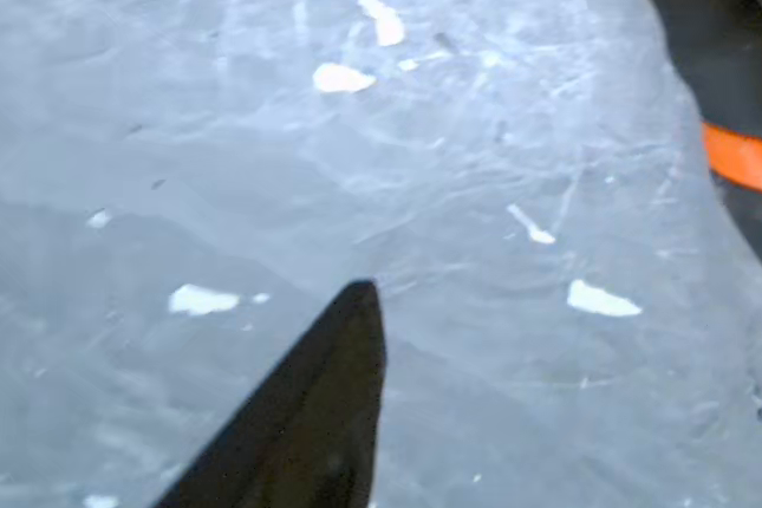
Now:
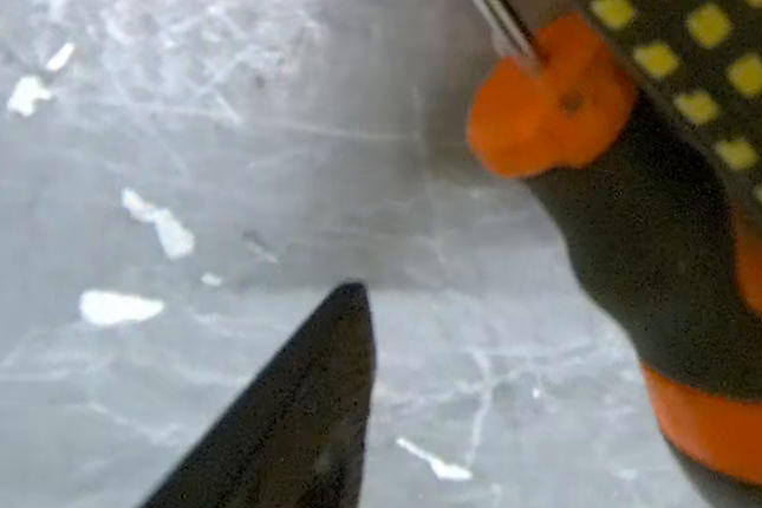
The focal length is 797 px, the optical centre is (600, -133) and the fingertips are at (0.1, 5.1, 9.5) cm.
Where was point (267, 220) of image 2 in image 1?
[454, 24]
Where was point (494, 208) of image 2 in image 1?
[604, 32]
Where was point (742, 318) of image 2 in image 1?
out of view
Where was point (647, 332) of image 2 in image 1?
[718, 87]
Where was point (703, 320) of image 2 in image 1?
[754, 86]
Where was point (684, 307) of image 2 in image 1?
[743, 74]
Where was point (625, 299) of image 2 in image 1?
[708, 56]
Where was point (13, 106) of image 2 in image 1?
out of view
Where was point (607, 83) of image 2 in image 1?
out of view
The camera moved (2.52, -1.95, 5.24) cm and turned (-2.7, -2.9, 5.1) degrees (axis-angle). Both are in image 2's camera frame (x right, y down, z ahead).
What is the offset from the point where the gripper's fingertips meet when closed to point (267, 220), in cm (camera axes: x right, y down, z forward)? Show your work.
In image 1: (454, 24)
Lens distortion: small
With the camera's turn undone = (454, 24) rotated by (2.7, 2.9, -5.1) degrees = (509, -5)
Shift in x = 509 - 267 = 242 px
Pixels from centre = 509 - 600 = -91 px
Depth = (focal length * move right - pixels from centre * move ahead) / shift = (797 * 2.52 - (-91) * 5.24) / 242 = (2008.44 - (-476.84)) / 242 = 2485.28 / 242 = 10.3 cm
Right of the camera ~ -4.3 cm
Down from the camera ~ 4.3 cm
Offset = (right, down, depth) - fingertips = (-4.3, 4.3, 10.3) - (0.1, 5.1, 9.5) = (-4.4, -0.8, 0.8) cm
Between the fingers? maybe
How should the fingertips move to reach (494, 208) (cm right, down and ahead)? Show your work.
In image 1: (604, 32)
Lens distortion: small
With the camera's turn undone = (604, 32) rotated by (2.7, 2.9, -5.1) degrees = (657, -9)
Shift in y = -9 - 208 = -217 px
Pixels from centre = -9 - (-133) = 124 px
Depth = (focal length * move down - pixels from centre * move ahead) / shift = (797 * (-1.95) - 124 * 5.24) / (-217) = (-1554.15 - 649.76) / (-217) = -2203.91 / (-217) = 10.2 cm
Right of the camera ~ -1.4 cm
Down from the camera ~ 4.0 cm
Offset = (right, down, depth) - fingertips = (-1.4, 4.0, 10.2) - (0.1, 5.1, 9.5) = (-1.5, -1.1, 0.7) cm
Between the fingers? maybe
